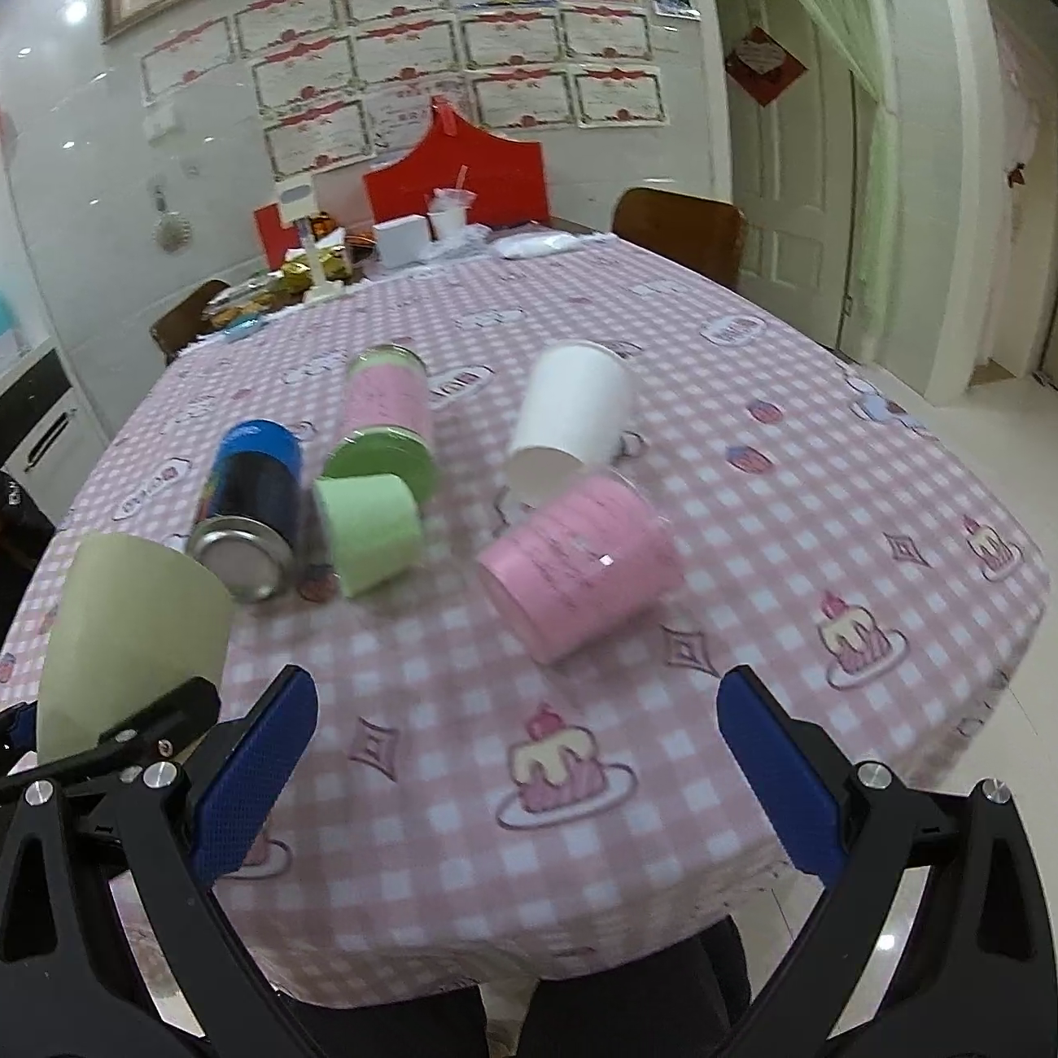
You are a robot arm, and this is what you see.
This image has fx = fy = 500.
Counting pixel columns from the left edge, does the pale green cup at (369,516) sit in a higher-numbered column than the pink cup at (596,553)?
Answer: no
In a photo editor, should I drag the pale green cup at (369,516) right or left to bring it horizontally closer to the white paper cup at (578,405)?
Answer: right
